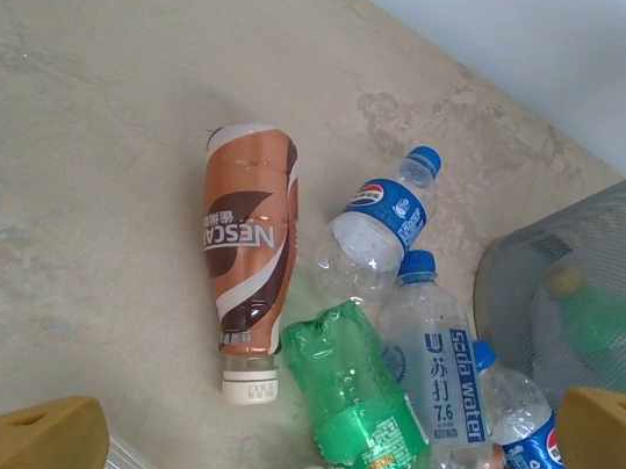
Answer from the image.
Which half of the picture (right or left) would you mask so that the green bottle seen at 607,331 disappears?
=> right
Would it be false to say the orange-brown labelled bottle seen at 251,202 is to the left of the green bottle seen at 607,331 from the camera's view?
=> no
